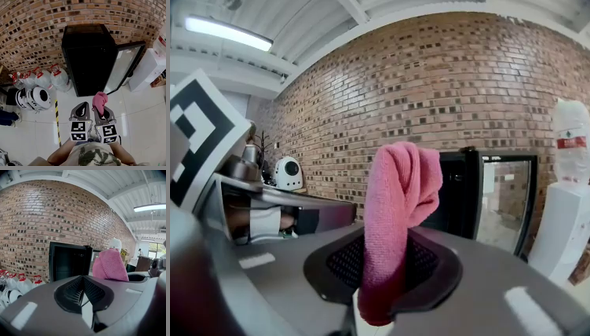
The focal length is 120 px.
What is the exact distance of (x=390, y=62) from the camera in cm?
80.2

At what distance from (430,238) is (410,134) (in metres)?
0.81

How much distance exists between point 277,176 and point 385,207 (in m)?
1.63

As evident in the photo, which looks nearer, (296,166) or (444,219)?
(444,219)

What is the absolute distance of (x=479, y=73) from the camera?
0.54 metres

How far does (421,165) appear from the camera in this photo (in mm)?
101

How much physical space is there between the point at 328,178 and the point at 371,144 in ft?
1.98

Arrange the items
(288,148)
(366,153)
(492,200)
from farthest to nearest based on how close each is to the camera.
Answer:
(288,148) → (366,153) → (492,200)

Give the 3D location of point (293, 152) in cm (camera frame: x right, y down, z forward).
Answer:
(-124.0, -21.3, 149.2)

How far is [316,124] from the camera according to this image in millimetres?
1224

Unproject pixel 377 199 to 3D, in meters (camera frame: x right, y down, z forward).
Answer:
(-0.002, 0.022, 0.081)

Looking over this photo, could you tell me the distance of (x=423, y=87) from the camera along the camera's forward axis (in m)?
0.72

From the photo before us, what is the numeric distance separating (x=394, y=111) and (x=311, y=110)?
1062 mm

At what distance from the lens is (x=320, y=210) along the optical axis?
103 millimetres

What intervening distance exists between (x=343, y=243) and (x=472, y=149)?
0.44 m

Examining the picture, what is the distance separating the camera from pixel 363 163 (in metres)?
1.00

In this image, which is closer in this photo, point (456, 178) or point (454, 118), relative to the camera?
point (456, 178)

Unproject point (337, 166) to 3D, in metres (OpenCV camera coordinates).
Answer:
(-0.415, -0.018, 1.128)

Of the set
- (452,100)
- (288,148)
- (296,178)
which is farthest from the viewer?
(288,148)

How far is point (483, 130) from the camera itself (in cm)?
59.3

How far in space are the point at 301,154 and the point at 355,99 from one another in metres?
1.00

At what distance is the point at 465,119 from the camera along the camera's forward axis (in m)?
0.64

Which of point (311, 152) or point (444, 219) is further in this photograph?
point (311, 152)
